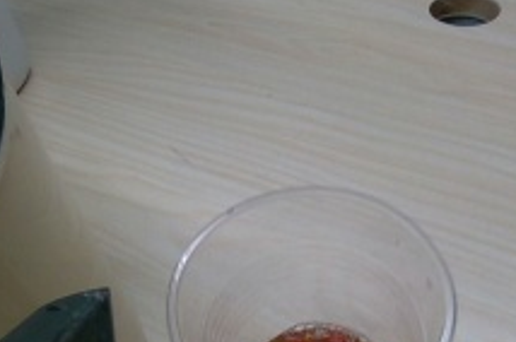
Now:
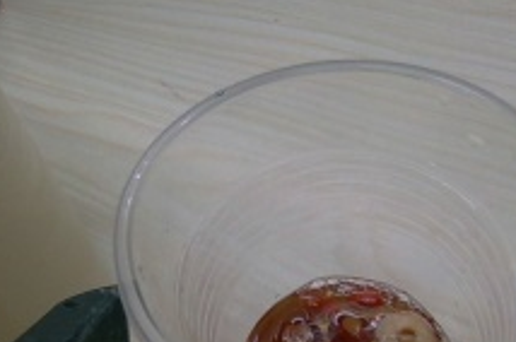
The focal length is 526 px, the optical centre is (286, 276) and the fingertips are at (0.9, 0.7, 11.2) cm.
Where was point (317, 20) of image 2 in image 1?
[304, 95]
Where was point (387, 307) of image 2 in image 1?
out of view
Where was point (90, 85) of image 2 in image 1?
[113, 150]
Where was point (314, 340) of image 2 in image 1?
out of view
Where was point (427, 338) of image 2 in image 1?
out of view
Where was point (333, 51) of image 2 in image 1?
[317, 125]
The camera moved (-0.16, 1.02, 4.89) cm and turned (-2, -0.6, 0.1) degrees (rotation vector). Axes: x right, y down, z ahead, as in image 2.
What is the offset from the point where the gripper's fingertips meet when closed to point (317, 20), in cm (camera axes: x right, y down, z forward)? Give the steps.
Same point in image 1: (304, 95)
Lens distortion: small
With the camera's turn undone = (304, 95) rotated by (2, 0.6, -0.1) degrees = (309, 74)
Parallax in y = 74 - 20 = 54 px
Pixels from centre = 74 - 276 = -202 px
Depth = (focal length × move down - pixels from centre × move ahead) / parallax = (526 × 1.02 - (-202) × 4.89) / 54 = (536.52 - (-987.78)) / 54 = 1524.3 / 54 = 28.2 cm
Right of the camera = (x - centre x) × depth / focal length = (317 - 286) × 28.2 / 526 = 1.7 cm
Down from the camera = (y - centre y) × depth / focal length = (20 - 276) × 28.2 / 526 = -13.7 cm
Offset = (right, down, depth) - fingertips = (1.7, -13.7, 28.2) - (0.9, 0.7, 11.2) = (0.8, -14.4, 17.0) cm
Would the fingertips close on that exact spot? no
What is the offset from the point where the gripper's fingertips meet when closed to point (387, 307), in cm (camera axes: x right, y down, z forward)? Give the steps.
Same point in image 1: out of view, so can't triangulate
Depth by eye ≈ 12.0 cm
Right of the camera = (x - centre x) × depth / focal length = (387 - 286) × 12.0 / 526 = 2.3 cm
Down from the camera = (y - centre y) × depth / focal length = (307 - 276) × 12.0 / 526 = 0.7 cm
Offset = (right, down, depth) - fingertips = (2.3, 0.7, 12.0) - (0.9, 0.7, 11.2) = (1.4, 0.0, 0.8) cm
Would the fingertips close on that exact spot? maybe
